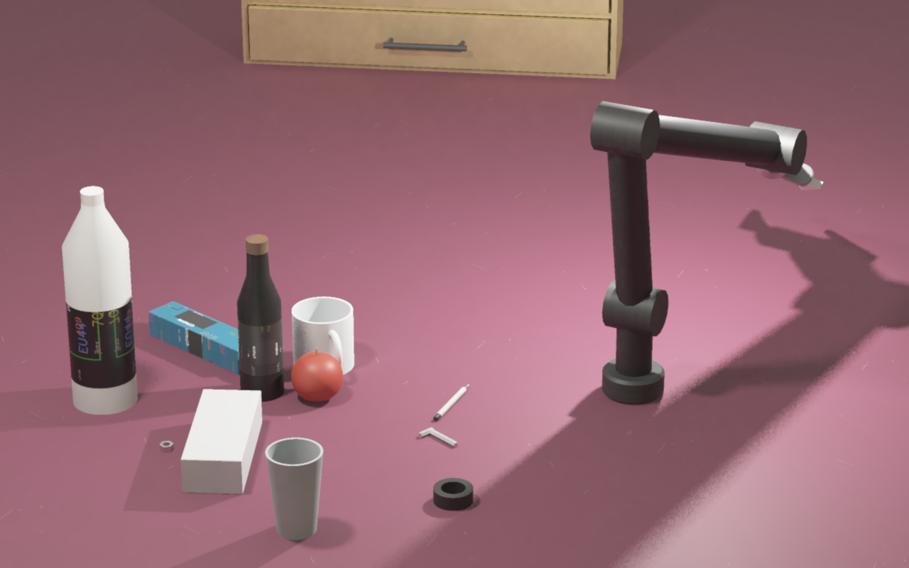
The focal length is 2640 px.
Q1. depth from camera for the box at pixel x=196, y=334
A1. About 371 centimetres.

Q2. What's the camera depth reading for the pen at pixel x=450, y=403?
A2. About 359 centimetres.

Q3. Compute the norm of the vector from the box at pixel x=196, y=334 to the pen at pixel x=450, y=403.
A3. About 39 centimetres.

Q4. From this vantage point, how far off is the spot at pixel x=140, y=147?
A4. About 443 centimetres.

Q5. Say which is more distant from the camera: the spot at pixel x=172, y=447 or the spot at pixel x=665, y=248.
A5. The spot at pixel x=665, y=248.

Q6. does the camera sit more than 200 centimetres from the spot at pixel x=763, y=295
A6. Yes.

Q7. From the spot at pixel x=87, y=329, how far is the spot at pixel x=172, y=447?
A7. About 20 centimetres.

Q8. In this picture, how far from the camera is the bottle at pixel x=99, y=310?
A8. About 351 centimetres.

